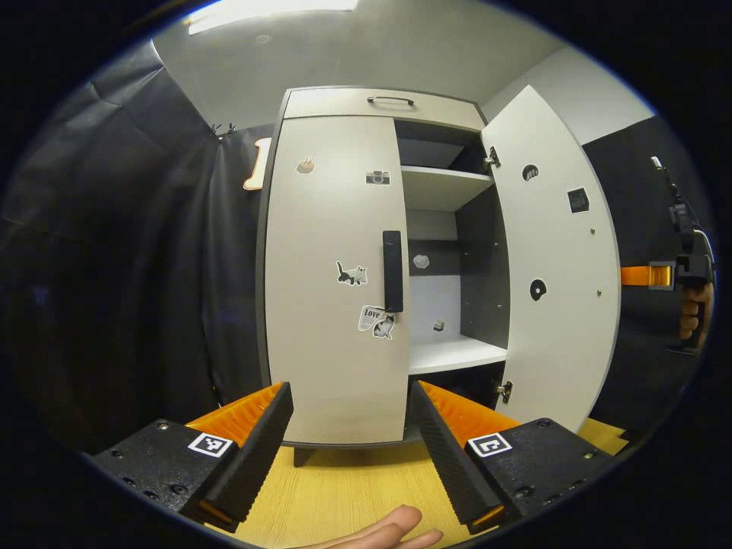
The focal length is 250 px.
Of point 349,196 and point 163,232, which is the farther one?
point 163,232

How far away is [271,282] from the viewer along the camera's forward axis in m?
0.38

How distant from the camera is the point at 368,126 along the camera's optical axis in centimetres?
42.9

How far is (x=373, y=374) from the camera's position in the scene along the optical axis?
0.39m

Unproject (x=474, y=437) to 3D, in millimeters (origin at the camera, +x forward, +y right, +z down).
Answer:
(73, 47, 77)

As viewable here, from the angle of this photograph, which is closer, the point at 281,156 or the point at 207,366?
the point at 281,156

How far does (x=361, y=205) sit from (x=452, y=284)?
450 mm

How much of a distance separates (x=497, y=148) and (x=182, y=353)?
1096 mm

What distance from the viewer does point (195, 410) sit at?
56.8cm

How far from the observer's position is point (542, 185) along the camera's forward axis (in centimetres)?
31.6

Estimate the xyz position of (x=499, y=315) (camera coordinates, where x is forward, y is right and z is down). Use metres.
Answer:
(0.503, 0.312, 0.106)

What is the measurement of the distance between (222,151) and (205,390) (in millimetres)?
1107

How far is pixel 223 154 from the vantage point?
790 mm

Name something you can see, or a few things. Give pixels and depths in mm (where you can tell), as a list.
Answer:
- shoe cabinet (353, 229): 401 mm
- yellow wooden worktop (353, 488)

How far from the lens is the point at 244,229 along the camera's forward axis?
787mm

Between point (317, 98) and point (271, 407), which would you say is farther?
point (317, 98)

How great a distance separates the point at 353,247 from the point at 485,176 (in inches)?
14.53

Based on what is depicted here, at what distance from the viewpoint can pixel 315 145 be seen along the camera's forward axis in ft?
1.35
